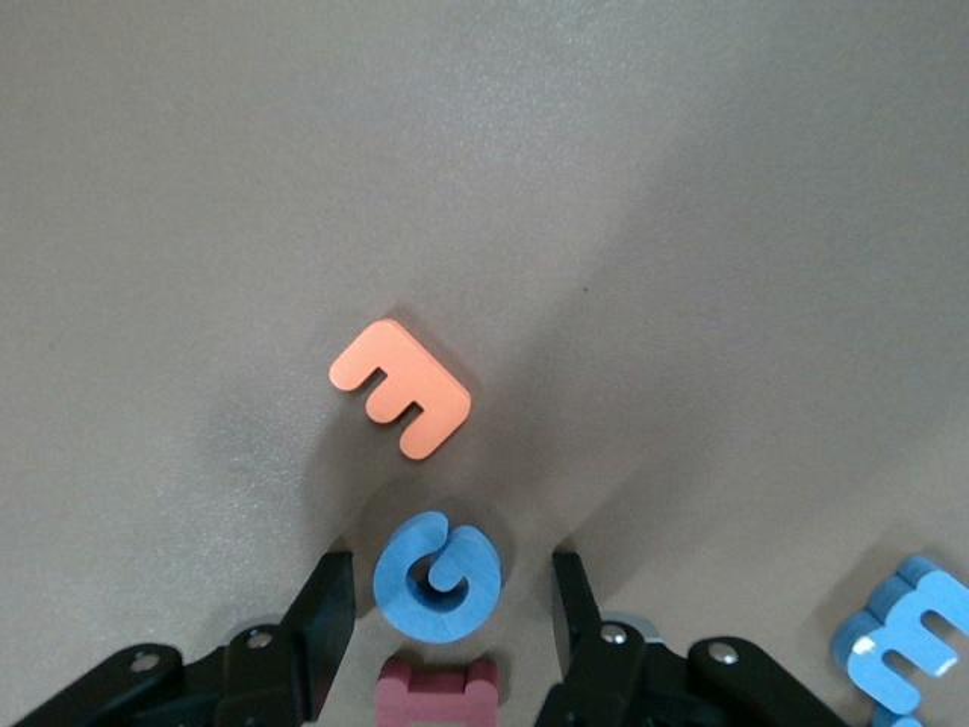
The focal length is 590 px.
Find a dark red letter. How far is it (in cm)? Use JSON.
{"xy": [438, 692], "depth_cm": 15.0}
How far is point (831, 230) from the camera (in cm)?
13.8
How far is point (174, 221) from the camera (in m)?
0.14
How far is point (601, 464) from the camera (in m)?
0.15
